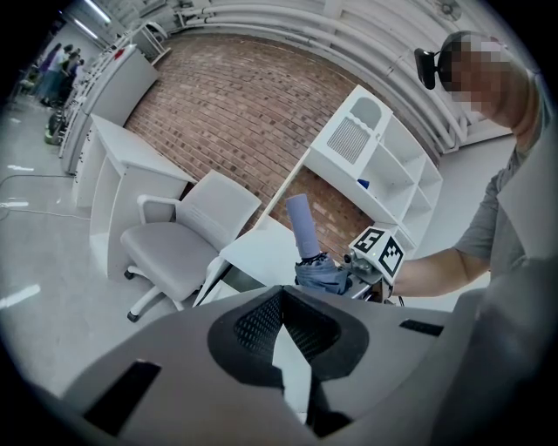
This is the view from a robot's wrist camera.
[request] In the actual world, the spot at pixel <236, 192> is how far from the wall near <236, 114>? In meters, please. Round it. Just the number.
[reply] 0.66
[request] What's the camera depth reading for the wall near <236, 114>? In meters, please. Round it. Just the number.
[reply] 0.85
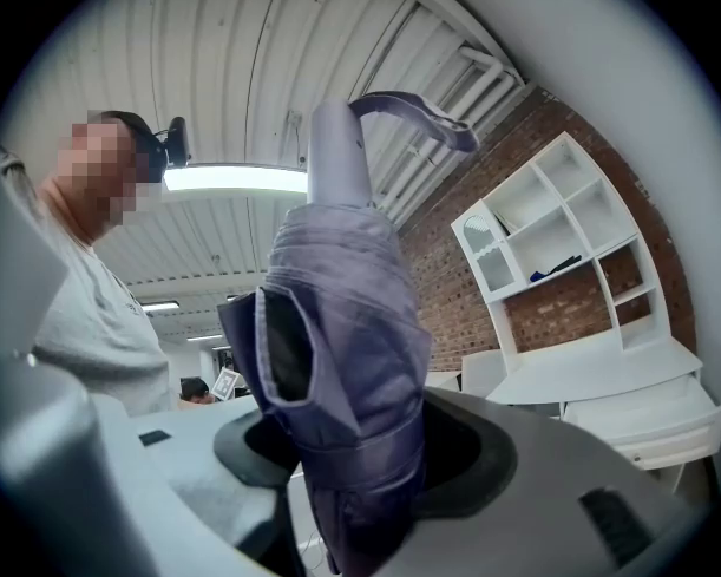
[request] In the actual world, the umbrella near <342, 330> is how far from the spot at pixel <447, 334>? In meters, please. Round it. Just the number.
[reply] 1.86
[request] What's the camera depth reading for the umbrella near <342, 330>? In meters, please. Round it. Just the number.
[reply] 0.07
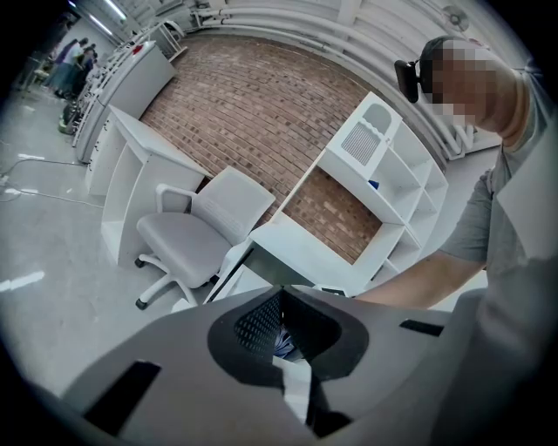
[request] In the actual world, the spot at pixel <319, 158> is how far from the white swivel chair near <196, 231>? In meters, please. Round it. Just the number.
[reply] 0.81
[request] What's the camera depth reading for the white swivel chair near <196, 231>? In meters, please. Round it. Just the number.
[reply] 0.71
